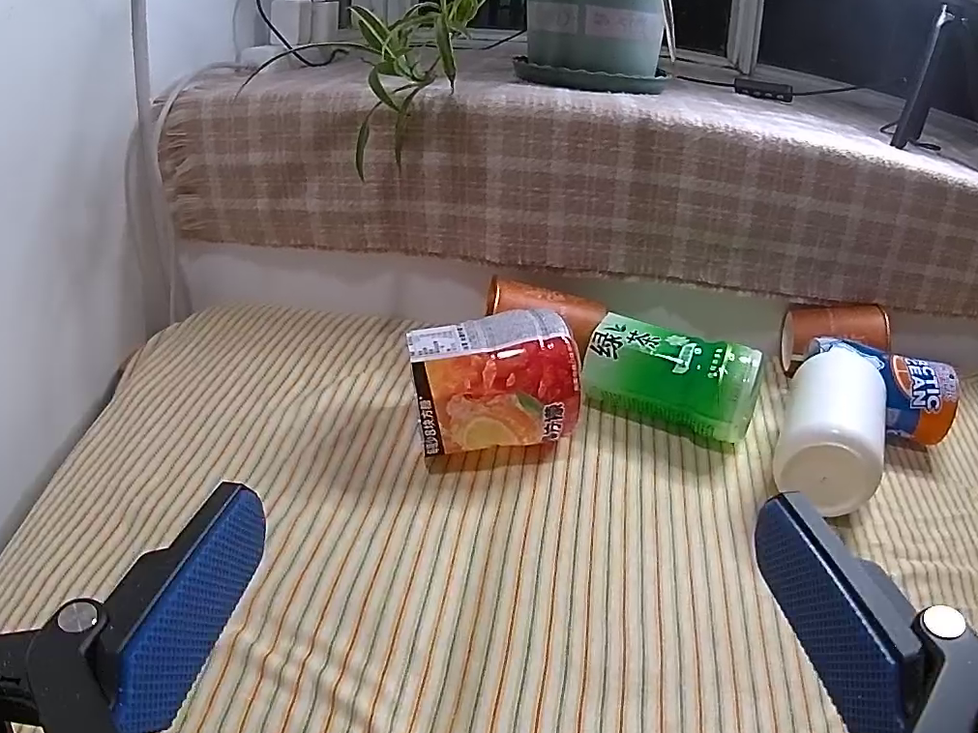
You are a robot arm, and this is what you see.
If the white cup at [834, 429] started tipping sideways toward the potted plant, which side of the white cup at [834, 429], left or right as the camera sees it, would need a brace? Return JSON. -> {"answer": "left"}
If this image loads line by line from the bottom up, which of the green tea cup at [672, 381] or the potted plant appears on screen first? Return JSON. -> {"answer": "the green tea cup"}
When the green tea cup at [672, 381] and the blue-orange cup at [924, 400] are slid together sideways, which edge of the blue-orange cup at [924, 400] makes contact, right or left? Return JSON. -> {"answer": "left"}
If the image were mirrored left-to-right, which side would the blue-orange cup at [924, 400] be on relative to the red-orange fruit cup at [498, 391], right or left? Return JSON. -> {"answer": "left"}
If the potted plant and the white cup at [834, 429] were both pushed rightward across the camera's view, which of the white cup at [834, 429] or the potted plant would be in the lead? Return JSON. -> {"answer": "the white cup"}
